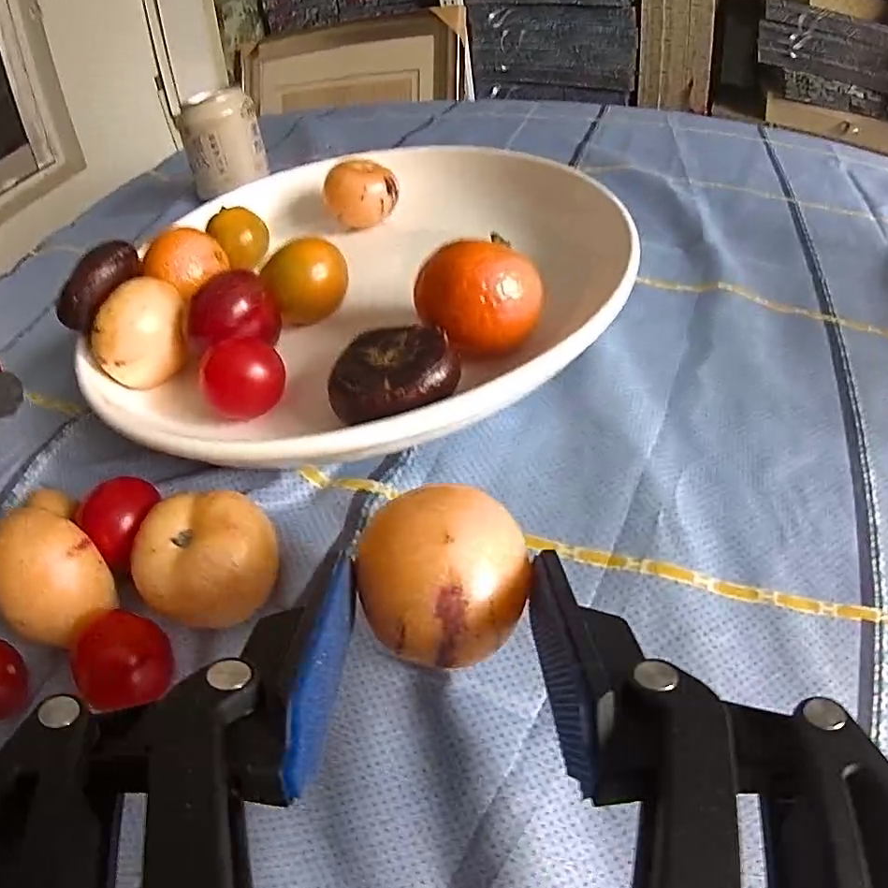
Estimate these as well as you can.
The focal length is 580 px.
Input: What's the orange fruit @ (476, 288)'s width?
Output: 4.4 cm
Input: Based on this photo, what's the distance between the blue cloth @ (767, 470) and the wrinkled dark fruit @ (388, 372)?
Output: 13.1 cm
